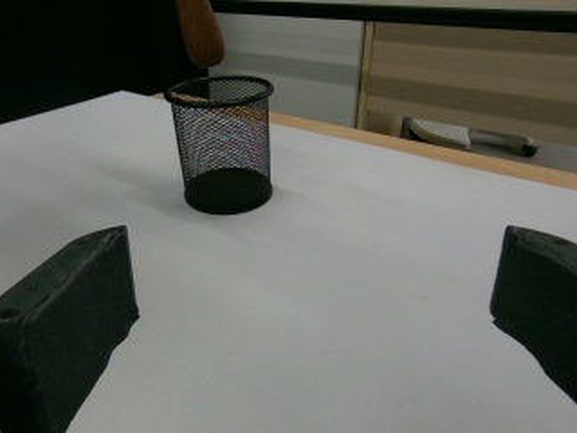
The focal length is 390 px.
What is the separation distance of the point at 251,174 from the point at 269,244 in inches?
2.61

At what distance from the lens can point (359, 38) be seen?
4.639 ft

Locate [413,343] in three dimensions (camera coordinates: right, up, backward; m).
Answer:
(0.071, -0.072, -0.224)

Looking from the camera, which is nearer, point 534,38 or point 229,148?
point 229,148

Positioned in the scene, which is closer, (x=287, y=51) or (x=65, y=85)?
(x=65, y=85)

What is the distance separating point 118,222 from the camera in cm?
32.8

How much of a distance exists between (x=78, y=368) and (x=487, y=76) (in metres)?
1.480

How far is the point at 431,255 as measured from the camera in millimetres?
293

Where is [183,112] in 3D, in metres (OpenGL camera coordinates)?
(-0.081, 0.079, -0.298)

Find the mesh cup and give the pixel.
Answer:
[224,141]

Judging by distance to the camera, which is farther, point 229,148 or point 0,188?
point 0,188

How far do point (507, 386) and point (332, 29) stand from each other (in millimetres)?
1471

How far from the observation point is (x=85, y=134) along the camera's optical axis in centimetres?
50.2

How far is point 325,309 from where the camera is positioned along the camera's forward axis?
0.805 ft

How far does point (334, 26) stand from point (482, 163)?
1.153m

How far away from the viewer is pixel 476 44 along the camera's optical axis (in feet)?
4.115

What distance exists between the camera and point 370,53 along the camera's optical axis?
1.451 m

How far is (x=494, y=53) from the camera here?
4.070 feet
